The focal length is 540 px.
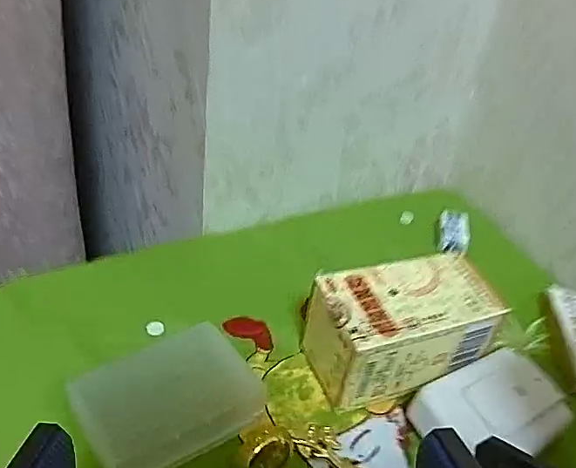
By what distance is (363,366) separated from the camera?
0.238m

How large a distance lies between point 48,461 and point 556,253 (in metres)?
0.376

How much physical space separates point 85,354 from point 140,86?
23.5cm

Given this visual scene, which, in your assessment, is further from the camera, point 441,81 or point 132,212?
point 132,212

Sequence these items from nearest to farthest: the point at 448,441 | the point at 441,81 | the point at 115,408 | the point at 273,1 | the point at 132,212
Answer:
1. the point at 448,441
2. the point at 115,408
3. the point at 273,1
4. the point at 441,81
5. the point at 132,212

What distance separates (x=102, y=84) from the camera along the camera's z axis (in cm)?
53.6

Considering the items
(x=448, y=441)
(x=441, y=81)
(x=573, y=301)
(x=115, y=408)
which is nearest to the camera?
(x=448, y=441)

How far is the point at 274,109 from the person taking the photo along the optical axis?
32.8cm

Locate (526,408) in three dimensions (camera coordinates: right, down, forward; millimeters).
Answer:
(125, 86, 248)

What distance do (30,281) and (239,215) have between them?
0.475ft

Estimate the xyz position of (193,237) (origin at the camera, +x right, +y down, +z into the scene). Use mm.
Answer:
(-62, 2, 351)

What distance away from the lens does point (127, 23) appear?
0.404 m

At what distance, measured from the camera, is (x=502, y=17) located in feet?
1.171

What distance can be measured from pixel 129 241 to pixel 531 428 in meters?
0.463

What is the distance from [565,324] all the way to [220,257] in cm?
22.8

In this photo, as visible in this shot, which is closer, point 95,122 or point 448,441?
point 448,441

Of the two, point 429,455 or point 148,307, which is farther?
point 148,307

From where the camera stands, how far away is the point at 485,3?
1.159ft

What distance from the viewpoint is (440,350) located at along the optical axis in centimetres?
25.8

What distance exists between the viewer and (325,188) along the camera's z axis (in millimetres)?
392

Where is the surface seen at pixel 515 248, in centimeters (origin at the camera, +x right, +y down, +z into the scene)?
(17.8, 0.9, 39.5)

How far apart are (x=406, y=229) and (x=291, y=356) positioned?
0.155m

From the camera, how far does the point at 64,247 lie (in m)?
0.522
